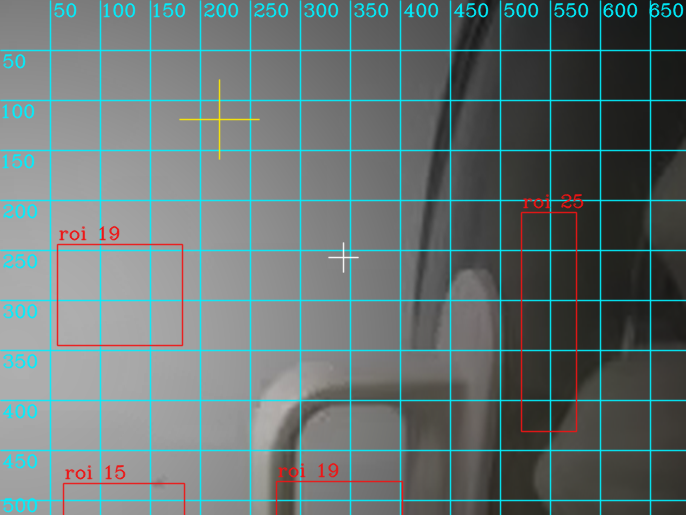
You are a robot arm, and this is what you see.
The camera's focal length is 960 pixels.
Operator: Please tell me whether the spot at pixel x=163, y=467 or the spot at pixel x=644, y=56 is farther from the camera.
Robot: The spot at pixel x=163, y=467
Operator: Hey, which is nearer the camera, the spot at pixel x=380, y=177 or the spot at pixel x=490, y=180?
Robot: The spot at pixel x=490, y=180
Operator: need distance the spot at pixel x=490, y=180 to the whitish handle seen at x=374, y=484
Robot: 0.275 m
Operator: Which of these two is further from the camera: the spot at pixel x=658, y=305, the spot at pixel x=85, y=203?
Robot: The spot at pixel x=85, y=203
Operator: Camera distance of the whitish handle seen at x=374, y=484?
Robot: 0.543 m
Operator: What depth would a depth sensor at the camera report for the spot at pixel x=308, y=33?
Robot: 0.516 m
